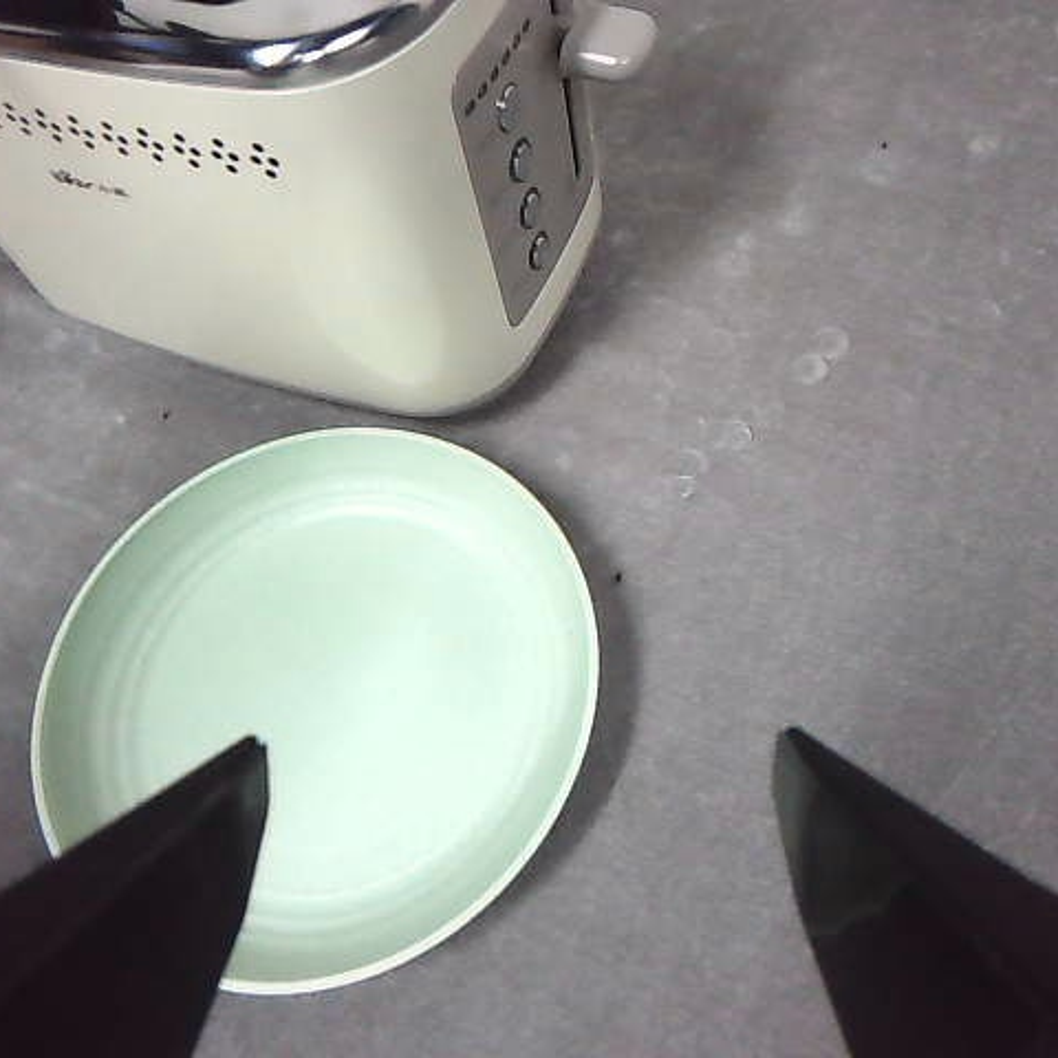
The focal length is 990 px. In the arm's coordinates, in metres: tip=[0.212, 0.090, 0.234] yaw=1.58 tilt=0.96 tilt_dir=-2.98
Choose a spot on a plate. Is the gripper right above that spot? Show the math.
Plate: at (329, 686)
Going straight down, the gripper lands at: (663, 1002)
Error right in the image ≈ -0.112 m
Error up in the image ≈ 0.104 m
Image right, in the arm's axes = (cos(yaw), sin(yaw)) = (cos(1.58), sin(1.58)) = (-0.009, 1.000)
Image up, in the arm's axes = (-sin(yaw), cos(yaw)) = (-1.000, -0.009)
Move = error right × image right + error up × image up = -0.112 × (-0.009, 1.000) + 0.104 × (-1.000, -0.009) = (-0.103, -0.113) m
New position = tip + move = (0.212, 0.090) + (-0.103, -0.113) = (0.109, -0.023) m
Distance to move = √((-0.103)² + (-0.113)²) = 0.153 m
Lined up (within 0.02 m)? 0.153 ≥ 0.02, so no
